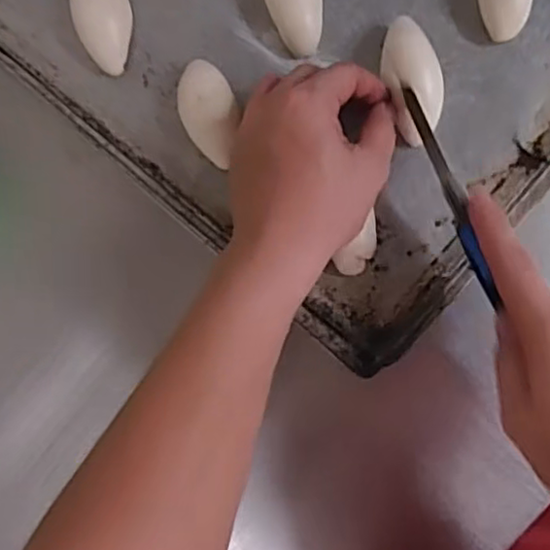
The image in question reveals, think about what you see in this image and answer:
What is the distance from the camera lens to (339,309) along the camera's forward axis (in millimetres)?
423

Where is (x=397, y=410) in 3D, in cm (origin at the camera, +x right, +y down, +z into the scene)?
(8.9, 9.8, 47.9)

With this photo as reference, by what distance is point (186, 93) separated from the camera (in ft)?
1.355

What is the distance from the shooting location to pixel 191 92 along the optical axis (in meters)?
0.411

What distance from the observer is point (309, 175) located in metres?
0.342

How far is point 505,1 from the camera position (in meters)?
0.395

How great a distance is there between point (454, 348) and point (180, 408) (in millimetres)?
224

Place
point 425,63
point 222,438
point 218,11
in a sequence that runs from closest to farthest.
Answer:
point 222,438, point 425,63, point 218,11

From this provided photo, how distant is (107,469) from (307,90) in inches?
8.53

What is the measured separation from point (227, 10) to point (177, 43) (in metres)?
0.042

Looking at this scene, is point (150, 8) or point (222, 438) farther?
point (150, 8)

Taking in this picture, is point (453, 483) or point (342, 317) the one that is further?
point (453, 483)

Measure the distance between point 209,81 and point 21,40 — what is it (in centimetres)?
14.6

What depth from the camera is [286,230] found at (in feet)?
1.112

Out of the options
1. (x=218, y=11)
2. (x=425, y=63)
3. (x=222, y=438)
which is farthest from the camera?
(x=218, y=11)

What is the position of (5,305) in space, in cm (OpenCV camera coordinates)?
(-23.1, 2.6, 56.2)

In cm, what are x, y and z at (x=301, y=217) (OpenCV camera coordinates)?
(1.4, -3.1, 34.1)

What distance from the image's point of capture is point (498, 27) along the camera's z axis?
1.308 feet

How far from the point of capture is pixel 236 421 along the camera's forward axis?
1.072 feet

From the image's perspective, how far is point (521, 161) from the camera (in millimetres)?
406

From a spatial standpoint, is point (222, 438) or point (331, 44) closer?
point (222, 438)

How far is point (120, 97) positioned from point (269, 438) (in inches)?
10.48

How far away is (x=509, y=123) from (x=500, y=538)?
0.278m
